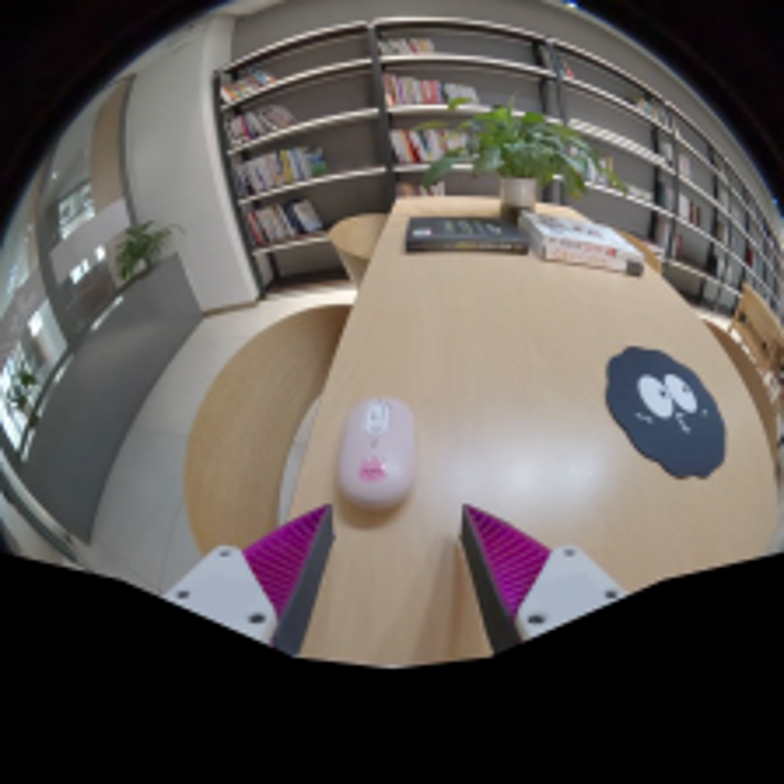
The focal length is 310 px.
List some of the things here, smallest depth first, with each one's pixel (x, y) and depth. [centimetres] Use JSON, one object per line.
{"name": "pink computer mouse", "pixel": [376, 449], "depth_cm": 22.1}
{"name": "wooden chair", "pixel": [246, 425], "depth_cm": 40.4}
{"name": "white thick book", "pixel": [558, 239], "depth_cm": 47.5}
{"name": "black book", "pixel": [425, 232], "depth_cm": 55.9}
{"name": "wooden chair", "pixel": [355, 239], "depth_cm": 91.9}
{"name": "white thick book", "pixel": [306, 211], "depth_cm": 184.3}

